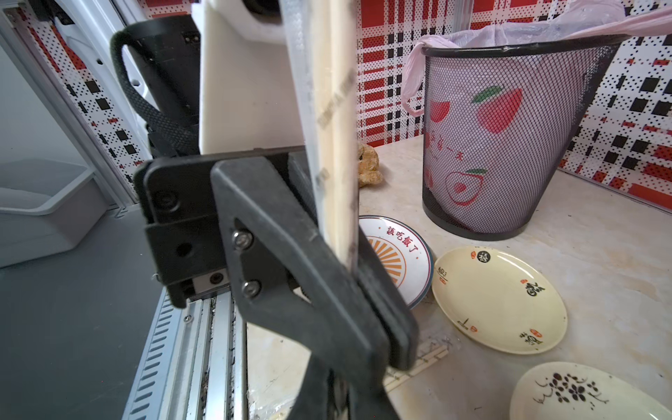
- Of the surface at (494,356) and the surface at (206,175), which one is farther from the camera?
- the surface at (494,356)
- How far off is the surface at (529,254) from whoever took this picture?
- 37.5cm
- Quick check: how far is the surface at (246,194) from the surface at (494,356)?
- 32.5cm
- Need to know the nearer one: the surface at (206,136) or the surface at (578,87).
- the surface at (206,136)
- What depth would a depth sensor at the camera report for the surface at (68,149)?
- 54.3cm
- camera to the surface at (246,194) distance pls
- 8.0cm
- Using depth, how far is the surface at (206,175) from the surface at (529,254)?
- 46.3cm
